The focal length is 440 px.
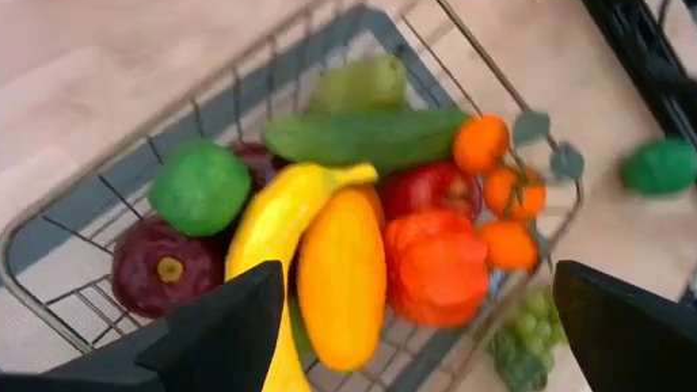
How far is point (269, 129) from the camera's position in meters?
0.259

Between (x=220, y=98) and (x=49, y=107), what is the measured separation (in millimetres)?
112

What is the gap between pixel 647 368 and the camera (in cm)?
7.0

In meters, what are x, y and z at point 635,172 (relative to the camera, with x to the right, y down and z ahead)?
(0.323, -0.026, 0.471)

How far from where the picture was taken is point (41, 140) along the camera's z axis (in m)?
0.308

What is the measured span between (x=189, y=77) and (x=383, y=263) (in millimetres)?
211

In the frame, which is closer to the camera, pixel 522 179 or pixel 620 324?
pixel 620 324

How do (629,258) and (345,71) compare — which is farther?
(629,258)

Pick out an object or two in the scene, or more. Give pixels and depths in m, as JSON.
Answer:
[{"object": "green ball", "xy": [198, 186], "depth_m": 0.219}]

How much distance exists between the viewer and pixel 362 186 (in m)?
0.289

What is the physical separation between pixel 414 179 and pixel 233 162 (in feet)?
0.451

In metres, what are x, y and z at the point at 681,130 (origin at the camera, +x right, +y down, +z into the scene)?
(0.422, -0.083, 0.527)

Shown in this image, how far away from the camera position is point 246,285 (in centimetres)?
9.0

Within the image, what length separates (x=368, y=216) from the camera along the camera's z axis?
269mm

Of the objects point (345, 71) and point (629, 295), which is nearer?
point (629, 295)

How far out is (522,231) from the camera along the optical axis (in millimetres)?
275

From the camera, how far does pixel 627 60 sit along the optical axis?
523mm

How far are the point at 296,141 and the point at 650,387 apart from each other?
0.217m
